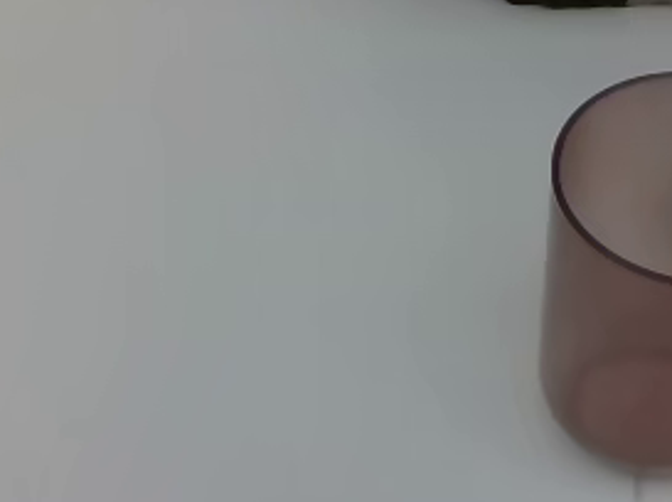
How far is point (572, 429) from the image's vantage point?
421mm

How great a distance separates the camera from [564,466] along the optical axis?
0.426 m

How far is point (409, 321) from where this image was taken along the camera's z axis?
45.9 centimetres

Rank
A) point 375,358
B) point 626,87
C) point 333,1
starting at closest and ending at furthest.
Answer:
point 626,87
point 375,358
point 333,1

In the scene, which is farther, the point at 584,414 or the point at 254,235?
the point at 254,235

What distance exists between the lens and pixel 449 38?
53.1cm

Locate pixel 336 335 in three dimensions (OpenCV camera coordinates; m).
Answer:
(0.000, 0.026, 0.457)

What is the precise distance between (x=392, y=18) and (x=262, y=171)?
8.2 cm

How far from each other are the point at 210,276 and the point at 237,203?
3.1cm

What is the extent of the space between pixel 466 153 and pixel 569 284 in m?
0.135

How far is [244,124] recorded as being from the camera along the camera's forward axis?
51.0 cm

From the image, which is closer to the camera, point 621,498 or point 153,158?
point 621,498

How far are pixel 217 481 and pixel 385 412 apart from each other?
0.053 meters

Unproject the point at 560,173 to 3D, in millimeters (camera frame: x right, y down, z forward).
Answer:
(55, -19, 364)

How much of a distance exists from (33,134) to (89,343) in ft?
0.293

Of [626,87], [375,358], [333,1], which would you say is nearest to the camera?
[626,87]

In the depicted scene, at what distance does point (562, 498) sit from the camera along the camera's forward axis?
0.420m

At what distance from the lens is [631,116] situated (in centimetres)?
38.6

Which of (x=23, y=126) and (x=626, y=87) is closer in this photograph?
(x=626, y=87)

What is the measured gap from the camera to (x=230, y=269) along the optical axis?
474 mm

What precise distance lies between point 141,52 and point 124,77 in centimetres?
1.3

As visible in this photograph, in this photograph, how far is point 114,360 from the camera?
455 mm

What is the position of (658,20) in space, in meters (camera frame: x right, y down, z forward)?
(0.115, -0.082, 0.531)
